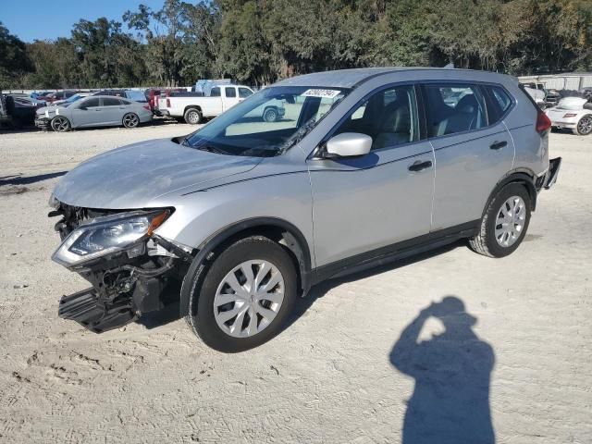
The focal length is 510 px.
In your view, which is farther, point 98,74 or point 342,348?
point 98,74

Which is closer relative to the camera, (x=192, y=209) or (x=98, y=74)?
(x=192, y=209)

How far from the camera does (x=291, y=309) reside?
3793mm

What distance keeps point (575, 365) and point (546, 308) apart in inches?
35.0

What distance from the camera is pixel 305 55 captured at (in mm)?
42875

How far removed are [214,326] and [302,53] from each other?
4205cm

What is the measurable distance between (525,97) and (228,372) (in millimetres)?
4105

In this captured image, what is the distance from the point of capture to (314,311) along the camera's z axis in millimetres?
4211

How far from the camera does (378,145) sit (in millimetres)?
4094

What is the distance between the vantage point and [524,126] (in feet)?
16.8

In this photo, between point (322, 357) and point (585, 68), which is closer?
point (322, 357)

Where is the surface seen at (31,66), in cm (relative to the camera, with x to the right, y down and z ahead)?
(-2818, -1663, 5412)

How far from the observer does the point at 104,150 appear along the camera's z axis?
14195mm

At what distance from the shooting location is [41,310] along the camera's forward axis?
4.25 meters

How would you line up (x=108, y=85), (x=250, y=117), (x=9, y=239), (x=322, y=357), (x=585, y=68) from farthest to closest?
(x=108, y=85)
(x=585, y=68)
(x=9, y=239)
(x=250, y=117)
(x=322, y=357)

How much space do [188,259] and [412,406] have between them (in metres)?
1.63

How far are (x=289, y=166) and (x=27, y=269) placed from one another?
10.5 ft

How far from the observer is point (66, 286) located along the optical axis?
471cm

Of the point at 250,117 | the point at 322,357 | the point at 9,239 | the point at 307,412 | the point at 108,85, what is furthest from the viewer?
the point at 108,85

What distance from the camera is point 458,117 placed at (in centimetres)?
464

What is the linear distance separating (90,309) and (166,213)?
899mm

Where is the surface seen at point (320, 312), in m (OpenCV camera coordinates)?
(0.20, 0.75, 4.19)

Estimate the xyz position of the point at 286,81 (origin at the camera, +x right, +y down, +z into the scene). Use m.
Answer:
(-0.09, -1.33, 4.83)
